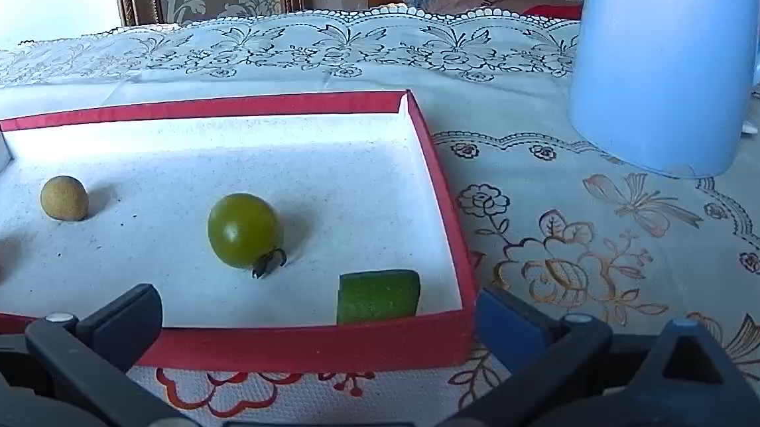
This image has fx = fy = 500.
1. If the two objects switched spots, which would shift left in the camera's view, the green fruit at pixel column 242, row 223 or the green chunk?
the green chunk
2. Putting the green fruit at pixel column 242, row 223 into the spot the green chunk currently occupies means moving it which way in the image, right or left?
right
